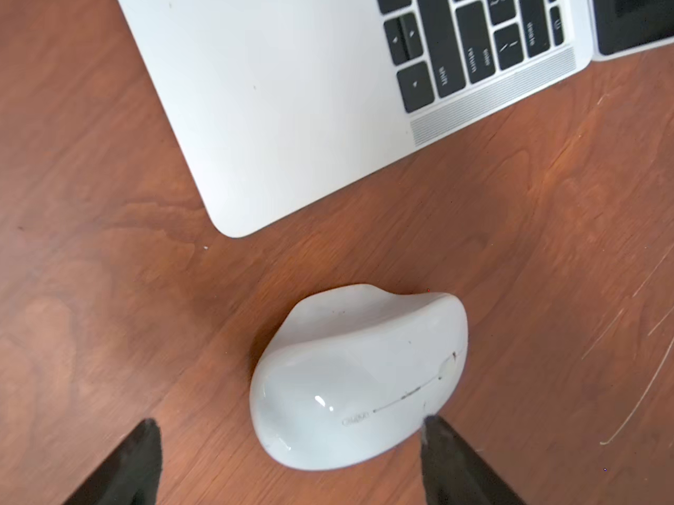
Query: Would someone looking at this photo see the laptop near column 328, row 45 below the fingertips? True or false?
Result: false
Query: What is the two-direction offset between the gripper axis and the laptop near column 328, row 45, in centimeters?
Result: 1 centimeter right; 9 centimeters up
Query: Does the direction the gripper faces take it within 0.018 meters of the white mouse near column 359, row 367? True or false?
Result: false
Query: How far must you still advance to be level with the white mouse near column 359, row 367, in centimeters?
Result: 4 centimeters
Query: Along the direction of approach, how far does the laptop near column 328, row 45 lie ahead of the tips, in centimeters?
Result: 10 centimeters
